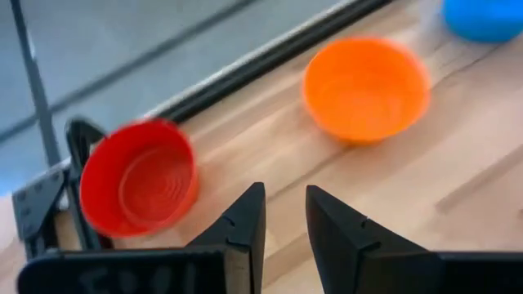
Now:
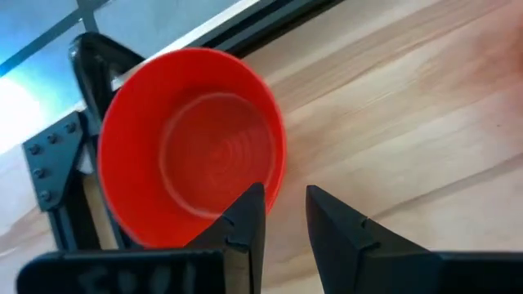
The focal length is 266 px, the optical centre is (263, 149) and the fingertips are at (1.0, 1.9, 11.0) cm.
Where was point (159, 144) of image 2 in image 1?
[119, 184]
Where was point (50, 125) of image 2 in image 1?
[36, 178]
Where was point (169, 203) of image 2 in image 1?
[125, 223]
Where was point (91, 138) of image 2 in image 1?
[70, 183]
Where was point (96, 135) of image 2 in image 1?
[76, 179]
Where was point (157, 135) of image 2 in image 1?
[118, 178]
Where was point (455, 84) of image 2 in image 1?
[288, 131]
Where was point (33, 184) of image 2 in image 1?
[17, 221]
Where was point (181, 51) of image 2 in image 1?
[138, 124]
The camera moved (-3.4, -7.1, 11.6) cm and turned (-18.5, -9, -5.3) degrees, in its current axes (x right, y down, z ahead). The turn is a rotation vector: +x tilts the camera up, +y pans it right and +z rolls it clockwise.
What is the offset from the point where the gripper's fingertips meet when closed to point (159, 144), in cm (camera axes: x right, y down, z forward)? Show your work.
In image 1: (119, 184)
Lens distortion: small
Corrected for the turn = (119, 184) rotated by (18.5, 9, 5.3) degrees = (169, 87)
Parallax in y = 87 − 144 = -57 px
Pixels from centre = 87 − 149 = -62 px
Depth = (focal length × move down − pixels from centre × move ahead) / parallax = (266 × (-7.1) − (-62) × 11.6) / (-57) = (-1888.6 − (-719.2)) / (-57) = -1169.4 / (-57) = 20.5 cm
Right of the camera = (x − centre x) × depth / focal length = (159 − 263) × 20.5 / 266 = -8.0 cm
Down from the camera = (y − centre y) × depth / focal length = (144 − 149) × 20.5 / 266 = -0.4 cm
Offset = (right, down, depth) − fingertips = (-8.0, -0.4, 20.5) − (1.0, 1.9, 11.0) = (-9.0, -2.3, 9.5) cm
Between the fingers? no
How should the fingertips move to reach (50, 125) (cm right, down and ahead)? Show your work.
In image 1: (36, 178)
Lens distortion: small
Corrected for the turn = (36, 178) rotated by (18.5, 9, 5.3) degrees = (97, 75)
Parallax in y = 75 − 125 = -50 px
Pixels from centre = 75 − 149 = -74 px
Depth = (focal length × move down − pixels from centre × move ahead) / parallax = (266 × (-7.1) − (-74) × 11.6) / (-50) = (-1888.6 − (-858.4)) / (-50) = -1030.2 / (-50) = 20.6 cm
Right of the camera ≈ -16.8 cm
Down from the camera ≈ -1.9 cm
Offset = (right, down, depth) − fingertips = (-16.8, -1.9, 20.6) − (1.0, 1.9, 11.0) = (-17.8, -3.8, 9.6) cm
Between the fingers? no
